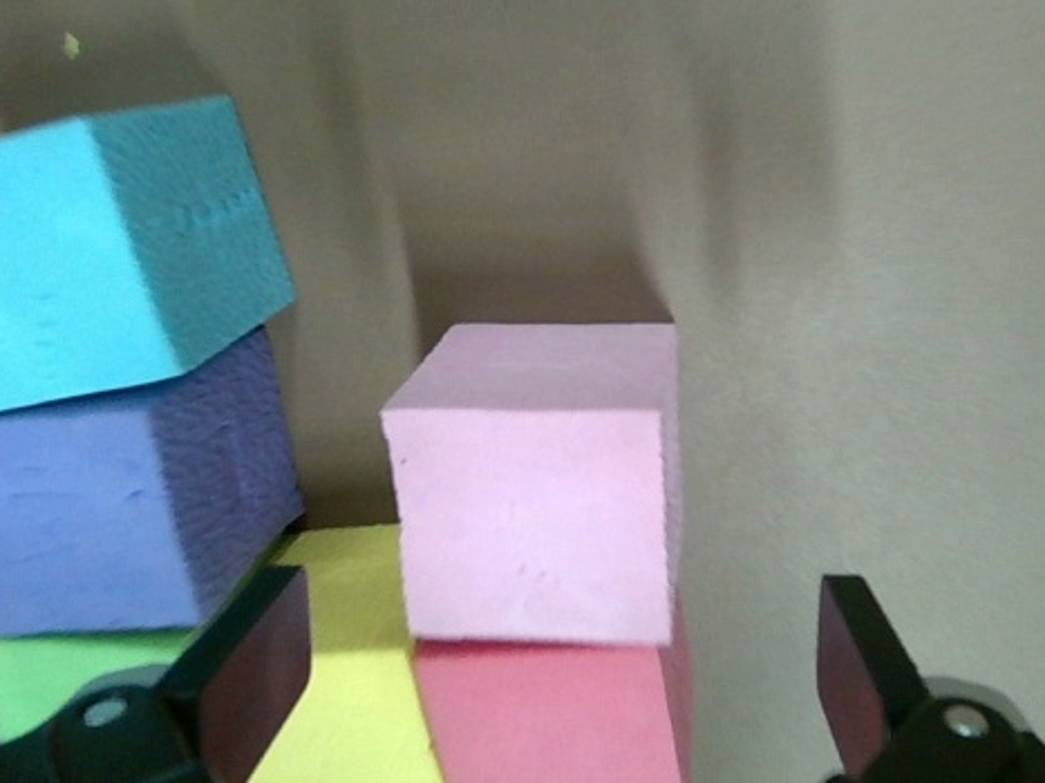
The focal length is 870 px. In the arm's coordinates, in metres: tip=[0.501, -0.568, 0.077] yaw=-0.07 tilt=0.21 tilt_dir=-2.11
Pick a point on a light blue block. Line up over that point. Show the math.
Light blue block: at (97, 249)
Spot straight below the gripper: (583, 545)
Offset right in the image ~ -0.104 m
Offset up in the image ~ 0.065 m
Image right, in the arm's axes = (cos(yaw), sin(yaw)) = (cos(-0.07), sin(-0.07)) = (0.998, -0.070)
Image up, in the arm's axes = (-sin(yaw), cos(yaw)) = (0.070, 0.998)
Move = offset right * image right + offset up * image up = -0.104 * (0.998, -0.070) + 0.065 * (0.070, 0.998) = (-0.099, 0.072) m
Target = tip + move = (0.501, -0.568) + (-0.099, 0.072) = (0.402, -0.496) m
Distance to move = sqrt((-0.099)**2 + 0.072**2) = 0.122 m
Lined up before the move (within 0.02 m)? 0.122 >= 0.02, so no
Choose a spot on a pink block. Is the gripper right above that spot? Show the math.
Pink block: at (540, 482)
Spot straight below the gripper: (583, 545)
Offset right in the image ~ -0.009 m
Offset up in the image ~ 0.014 m
Image right, in the arm's axes = (cos(yaw), sin(yaw)) = (cos(-0.07), sin(-0.07)) = (0.998, -0.070)
Image up, in the arm's axes = (-sin(yaw), cos(yaw)) = (0.070, 0.998)
Move = offset right * image right + offset up * image up = -0.009 * (0.998, -0.070) + 0.014 * (0.070, 0.998) = (-0.008, 0.015) m
Target = tip + move = (0.501, -0.568) + (-0.008, 0.015) = (0.493, -0.553) m
Distance to move = sqrt((-0.008)**2 + 0.015**2) = 0.017 m
Lined up (within 0.02 m)? 0.017 < 0.02, so yes
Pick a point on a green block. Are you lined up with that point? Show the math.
Green block: at (66, 676)
Spot straight below the gripper: (583, 545)
Offset right in the image ~ -0.136 m
Offset up in the image ~ -0.048 m
Image right, in the arm's axes = (cos(yaw), sin(yaw)) = (cos(-0.07), sin(-0.07)) = (0.998, -0.070)
Image up, in the arm's axes = (-sin(yaw), cos(yaw)) = (0.070, 0.998)
Move = offset right * image right + offset up * image up = -0.136 * (0.998, -0.070) + (-0.048) * (0.070, 0.998) = (-0.139, -0.038) m
Target = tip + move = (0.501, -0.568) + (-0.139, -0.038) = (0.362, -0.606) m
Distance to move = sqrt((-0.139)**2 + (-0.038)**2) = 0.144 m
Lined up (within 0.02 m)? 0.144 >= 0.02, so no
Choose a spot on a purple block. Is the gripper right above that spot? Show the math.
Purple block: at (110, 484)
Spot straight below the gripper: (583, 545)
Offset right in the image ~ -0.113 m
Offset up in the image ~ 0.008 m
Image right, in the arm's axes = (cos(yaw), sin(yaw)) = (cos(-0.07), sin(-0.07)) = (0.998, -0.070)
Image up, in the arm's axes = (-sin(yaw), cos(yaw)) = (0.070, 0.998)
Move = offset right * image right + offset up * image up = -0.113 * (0.998, -0.070) + 0.008 * (0.070, 0.998) = (-0.112, 0.016) m
Target = tip + move = (0.501, -0.568) + (-0.112, 0.016) = (0.389, -0.552) m
Distance to move = sqrt((-0.112)**2 + 0.016**2) = 0.113 m
Lined up (within 0.02 m)? 0.113 >= 0.02, so no
